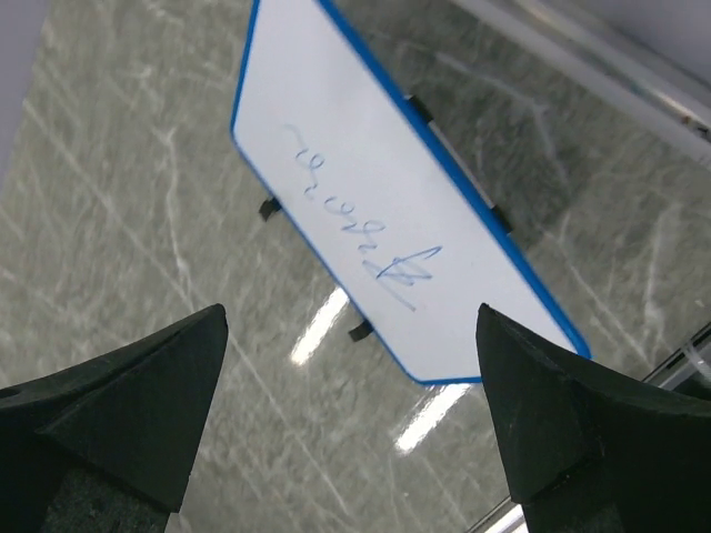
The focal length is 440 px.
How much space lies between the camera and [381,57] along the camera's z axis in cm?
37.7

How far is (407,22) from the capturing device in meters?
0.364

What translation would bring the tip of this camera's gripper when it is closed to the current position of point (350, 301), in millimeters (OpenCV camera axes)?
(-9, 19, 294)

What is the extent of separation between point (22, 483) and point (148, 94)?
0.480 metres

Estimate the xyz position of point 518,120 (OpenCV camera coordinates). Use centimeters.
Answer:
(12.6, -11.8, 35.6)

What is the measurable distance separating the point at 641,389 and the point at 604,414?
0.017 metres

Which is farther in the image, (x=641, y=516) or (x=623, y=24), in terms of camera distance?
(x=623, y=24)

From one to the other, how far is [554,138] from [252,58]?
24.2 centimetres

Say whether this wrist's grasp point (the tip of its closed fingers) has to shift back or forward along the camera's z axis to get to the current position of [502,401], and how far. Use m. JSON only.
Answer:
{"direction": "back", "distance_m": 0.028}

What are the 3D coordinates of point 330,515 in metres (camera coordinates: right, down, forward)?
(-0.041, 0.304, 0.523)

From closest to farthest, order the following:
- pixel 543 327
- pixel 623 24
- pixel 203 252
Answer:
pixel 543 327
pixel 623 24
pixel 203 252

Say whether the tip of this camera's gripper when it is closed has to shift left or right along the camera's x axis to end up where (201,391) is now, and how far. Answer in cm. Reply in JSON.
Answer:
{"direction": "left", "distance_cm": 4.3}

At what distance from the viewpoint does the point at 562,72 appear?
338 millimetres

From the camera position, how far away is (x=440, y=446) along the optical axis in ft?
1.487

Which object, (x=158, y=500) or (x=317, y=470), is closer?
(x=158, y=500)

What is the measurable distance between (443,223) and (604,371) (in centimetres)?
17.3

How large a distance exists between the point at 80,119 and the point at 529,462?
0.572 m

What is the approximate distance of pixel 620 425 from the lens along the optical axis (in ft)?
0.213

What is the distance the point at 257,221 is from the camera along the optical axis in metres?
0.454

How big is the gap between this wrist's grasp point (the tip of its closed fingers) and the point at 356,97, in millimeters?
155

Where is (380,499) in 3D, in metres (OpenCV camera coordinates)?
(0.018, 0.268, 0.494)

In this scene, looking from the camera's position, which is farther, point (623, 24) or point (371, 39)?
point (371, 39)

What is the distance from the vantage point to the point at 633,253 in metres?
0.354

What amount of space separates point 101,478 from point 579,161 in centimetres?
37.1

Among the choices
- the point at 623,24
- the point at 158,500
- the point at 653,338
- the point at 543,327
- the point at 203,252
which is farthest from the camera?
the point at 203,252

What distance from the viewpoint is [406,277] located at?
0.321 m

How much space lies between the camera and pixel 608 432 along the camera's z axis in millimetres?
68
